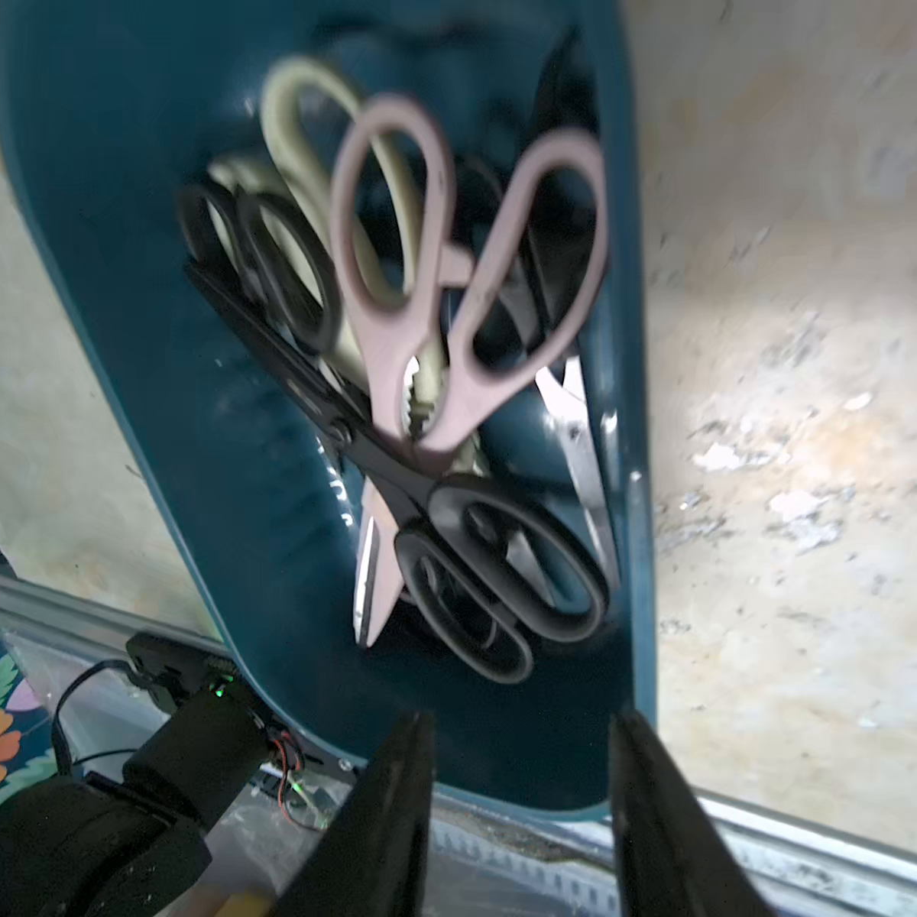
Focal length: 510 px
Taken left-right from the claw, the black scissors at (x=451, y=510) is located 1.6 centimetres to the left.
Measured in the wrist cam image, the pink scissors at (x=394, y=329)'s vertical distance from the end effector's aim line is 5.2 centimetres up.
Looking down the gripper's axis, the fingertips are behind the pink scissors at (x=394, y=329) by 7.9 centimetres.
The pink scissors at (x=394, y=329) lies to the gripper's left.
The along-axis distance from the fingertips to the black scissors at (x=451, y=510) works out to 7.5 centimetres.
